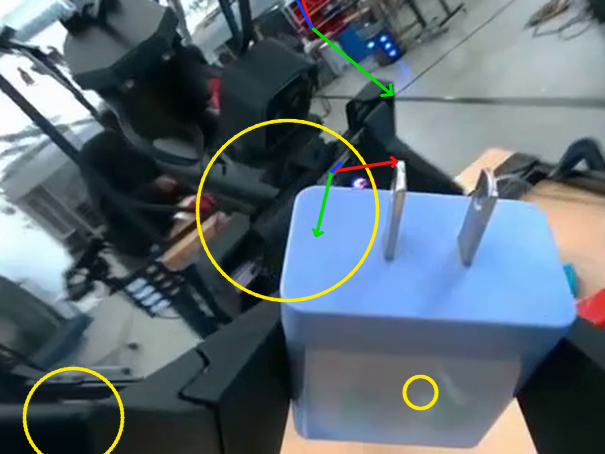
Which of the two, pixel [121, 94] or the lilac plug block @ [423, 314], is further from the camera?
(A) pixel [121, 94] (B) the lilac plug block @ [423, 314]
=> (A) pixel [121, 94]
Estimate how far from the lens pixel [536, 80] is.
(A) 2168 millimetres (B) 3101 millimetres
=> (B) 3101 millimetres
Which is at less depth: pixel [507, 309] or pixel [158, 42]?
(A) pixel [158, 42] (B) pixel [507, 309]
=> (B) pixel [507, 309]
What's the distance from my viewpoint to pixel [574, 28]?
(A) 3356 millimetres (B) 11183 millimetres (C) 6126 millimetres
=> (A) 3356 millimetres
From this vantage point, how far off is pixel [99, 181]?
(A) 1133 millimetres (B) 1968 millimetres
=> (B) 1968 millimetres
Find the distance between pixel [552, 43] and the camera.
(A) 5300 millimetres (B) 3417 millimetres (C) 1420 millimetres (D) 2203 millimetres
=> (B) 3417 millimetres
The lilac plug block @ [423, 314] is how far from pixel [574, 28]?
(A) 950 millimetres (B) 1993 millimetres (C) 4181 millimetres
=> (C) 4181 millimetres
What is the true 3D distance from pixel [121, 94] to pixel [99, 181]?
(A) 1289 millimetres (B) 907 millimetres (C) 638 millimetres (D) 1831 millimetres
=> (D) 1831 millimetres
